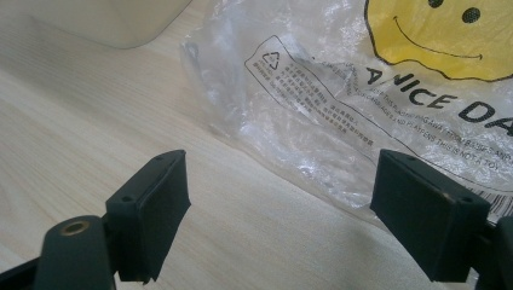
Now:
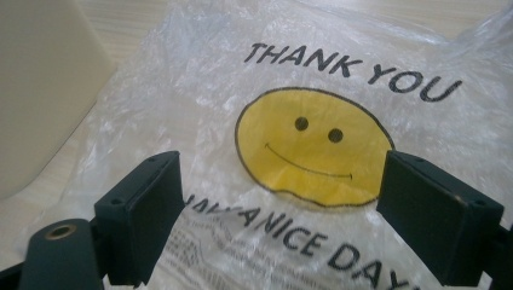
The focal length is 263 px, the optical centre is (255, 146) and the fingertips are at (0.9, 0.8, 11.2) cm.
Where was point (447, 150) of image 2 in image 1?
out of view
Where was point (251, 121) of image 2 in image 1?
out of view
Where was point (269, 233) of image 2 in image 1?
[397, 86]
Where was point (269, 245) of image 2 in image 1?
[396, 96]
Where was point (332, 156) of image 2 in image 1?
[462, 36]
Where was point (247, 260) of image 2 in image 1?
[376, 102]
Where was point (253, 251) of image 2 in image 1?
[382, 97]
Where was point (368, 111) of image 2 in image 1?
out of view
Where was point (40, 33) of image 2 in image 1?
out of view
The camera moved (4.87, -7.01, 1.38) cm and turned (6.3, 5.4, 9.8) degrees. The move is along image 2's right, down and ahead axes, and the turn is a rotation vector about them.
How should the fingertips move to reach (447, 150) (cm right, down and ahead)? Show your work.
In image 1: out of view, so can't triangulate
Depth ≈ 14.2 cm
Right of the camera = (x − centre x) × depth ÷ focal length = (447 − 255) × 14.2 ÷ 263 = 10.4 cm
Down from the camera = (y − centre y) × depth ÷ focal length = (150 − 146) × 14.2 ÷ 263 = 0.2 cm
Offset = (right, down, depth) − fingertips = (10.4, 0.2, 14.2) − (0.9, 0.8, 11.2) = (9.5, -0.6, 3.0) cm
If I closed now, would that point be between the fingertips? no
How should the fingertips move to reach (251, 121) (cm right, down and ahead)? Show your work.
In image 1: out of view, so can't triangulate
Depth ≈ 15.6 cm
Right of the camera = (x − centre x) × depth ÷ focal length = (251 − 255) × 15.6 ÷ 263 = -0.2 cm
Down from the camera = (y − centre y) × depth ÷ focal length = (121 − 146) × 15.6 ÷ 263 = -1.5 cm
Offset = (right, down, depth) − fingertips = (-0.2, -1.5, 15.6) − (0.9, 0.8, 11.2) = (-1.1, -2.3, 4.4) cm
If I closed now, would that point be between the fingertips? no
